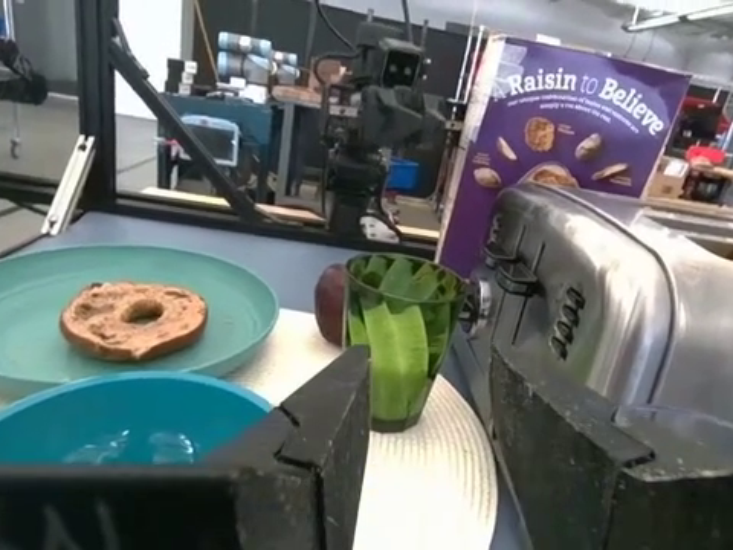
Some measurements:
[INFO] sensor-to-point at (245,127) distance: 107.4 inches
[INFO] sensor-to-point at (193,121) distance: 103.5 inches
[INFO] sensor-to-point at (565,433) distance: 2.7 inches
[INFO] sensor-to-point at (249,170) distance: 114.3 inches
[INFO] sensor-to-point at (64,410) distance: 9.6 inches
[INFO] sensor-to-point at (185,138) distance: 27.1 inches
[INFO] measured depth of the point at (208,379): 10.7 inches
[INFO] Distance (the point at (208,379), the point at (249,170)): 109.4 inches
